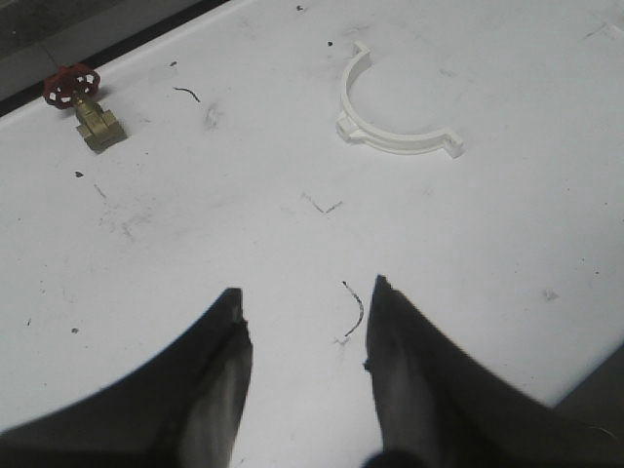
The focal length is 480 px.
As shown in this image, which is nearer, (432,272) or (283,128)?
(432,272)

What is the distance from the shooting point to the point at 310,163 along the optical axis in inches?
16.52

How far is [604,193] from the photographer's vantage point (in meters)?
0.387

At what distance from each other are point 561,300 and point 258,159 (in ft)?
0.867

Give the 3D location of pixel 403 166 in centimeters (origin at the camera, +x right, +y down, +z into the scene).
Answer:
(7.8, -4.0, 41.2)

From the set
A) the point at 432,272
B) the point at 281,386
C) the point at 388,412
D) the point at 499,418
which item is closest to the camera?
the point at 499,418

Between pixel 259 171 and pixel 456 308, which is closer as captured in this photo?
pixel 456 308

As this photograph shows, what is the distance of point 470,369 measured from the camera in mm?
83

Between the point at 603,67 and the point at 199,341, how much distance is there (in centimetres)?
49.0

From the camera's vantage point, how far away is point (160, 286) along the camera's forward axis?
37.3 centimetres

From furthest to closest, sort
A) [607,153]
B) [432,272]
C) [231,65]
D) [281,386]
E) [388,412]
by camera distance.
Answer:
[231,65] → [607,153] → [432,272] → [281,386] → [388,412]

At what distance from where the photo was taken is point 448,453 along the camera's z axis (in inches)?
2.83

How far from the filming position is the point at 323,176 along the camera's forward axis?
1.352 ft

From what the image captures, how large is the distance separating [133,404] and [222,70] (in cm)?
44.8

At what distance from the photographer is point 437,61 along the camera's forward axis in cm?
46.8

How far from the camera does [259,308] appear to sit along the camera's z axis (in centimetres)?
35.9

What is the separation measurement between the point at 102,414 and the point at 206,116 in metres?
0.410

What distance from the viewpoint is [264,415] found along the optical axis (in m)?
0.323

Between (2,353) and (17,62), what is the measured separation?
265mm

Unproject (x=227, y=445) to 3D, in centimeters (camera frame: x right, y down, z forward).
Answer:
(-1.7, 4.6, 9.5)

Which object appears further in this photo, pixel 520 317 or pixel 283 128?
pixel 283 128

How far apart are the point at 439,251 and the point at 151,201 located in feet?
0.797

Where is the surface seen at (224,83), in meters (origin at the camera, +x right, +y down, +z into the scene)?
(-0.087, -0.127, 0.471)
